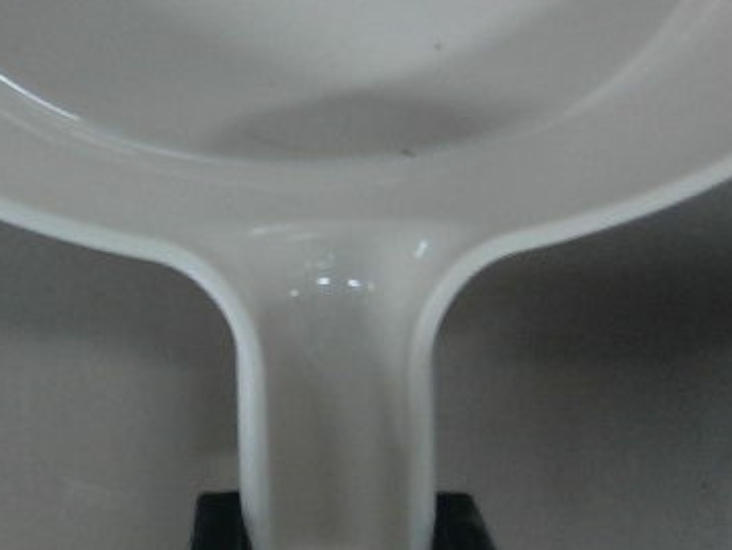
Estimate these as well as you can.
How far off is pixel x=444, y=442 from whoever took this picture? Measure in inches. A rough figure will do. About 9 in.
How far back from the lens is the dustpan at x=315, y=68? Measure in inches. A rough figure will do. About 8 in.
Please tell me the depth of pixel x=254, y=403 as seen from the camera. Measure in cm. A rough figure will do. About 15 cm.
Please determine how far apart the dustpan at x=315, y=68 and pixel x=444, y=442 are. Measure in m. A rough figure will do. About 0.09 m.
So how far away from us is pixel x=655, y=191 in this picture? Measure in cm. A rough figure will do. About 16 cm.
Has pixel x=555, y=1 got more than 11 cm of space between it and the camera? Yep.
